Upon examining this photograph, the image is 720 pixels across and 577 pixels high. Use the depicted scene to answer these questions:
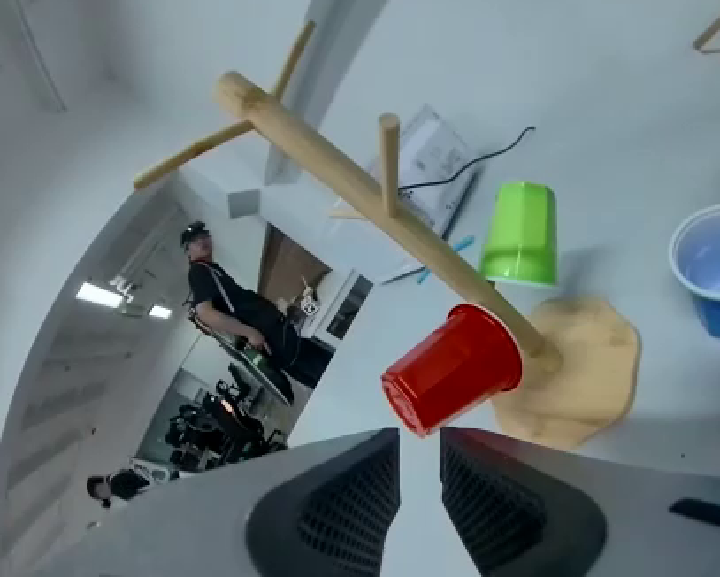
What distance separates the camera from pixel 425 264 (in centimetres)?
16.4

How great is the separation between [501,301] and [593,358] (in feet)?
0.358

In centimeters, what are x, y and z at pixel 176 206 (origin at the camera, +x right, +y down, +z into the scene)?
(-248.1, -108.2, 328.7)

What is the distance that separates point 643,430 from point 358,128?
1294 mm

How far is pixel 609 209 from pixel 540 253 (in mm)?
216

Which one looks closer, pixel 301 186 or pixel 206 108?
pixel 206 108

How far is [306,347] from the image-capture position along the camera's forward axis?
1.622 metres

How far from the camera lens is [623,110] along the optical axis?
28.7cm

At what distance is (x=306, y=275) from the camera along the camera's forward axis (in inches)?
128.72

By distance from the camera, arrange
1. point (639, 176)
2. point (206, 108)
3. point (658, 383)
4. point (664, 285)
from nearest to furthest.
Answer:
point (658, 383) → point (664, 285) → point (639, 176) → point (206, 108)

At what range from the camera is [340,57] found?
2.767 feet

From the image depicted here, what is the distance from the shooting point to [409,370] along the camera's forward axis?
0.151m

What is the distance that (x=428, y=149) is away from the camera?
60.1 centimetres

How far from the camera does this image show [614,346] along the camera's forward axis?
0.513ft

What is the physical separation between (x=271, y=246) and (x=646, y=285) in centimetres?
320.6

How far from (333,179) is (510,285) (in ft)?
0.983

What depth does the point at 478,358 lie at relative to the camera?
146mm

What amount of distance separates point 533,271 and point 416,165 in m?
0.501

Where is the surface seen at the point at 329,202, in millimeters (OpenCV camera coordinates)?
(-204, -556, 1725)

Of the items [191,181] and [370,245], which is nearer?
[370,245]

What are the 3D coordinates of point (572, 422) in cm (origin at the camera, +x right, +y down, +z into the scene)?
(16.5, 10.9, 15.6)

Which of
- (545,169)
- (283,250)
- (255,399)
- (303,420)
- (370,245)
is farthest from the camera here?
(255,399)

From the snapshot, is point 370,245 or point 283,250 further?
point 283,250
